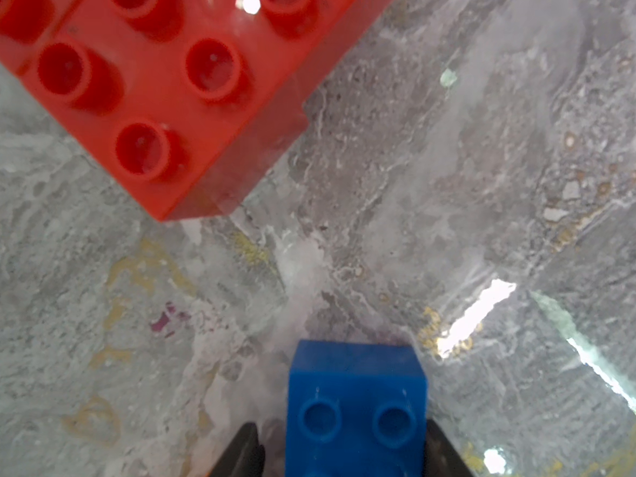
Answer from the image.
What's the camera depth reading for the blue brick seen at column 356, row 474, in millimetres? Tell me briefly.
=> Looks like 82 mm.
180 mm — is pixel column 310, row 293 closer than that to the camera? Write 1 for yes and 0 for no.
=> 1
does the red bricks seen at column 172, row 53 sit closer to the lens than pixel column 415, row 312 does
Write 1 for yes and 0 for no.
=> 1
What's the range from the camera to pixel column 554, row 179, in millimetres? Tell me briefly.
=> Its depth is about 93 mm.
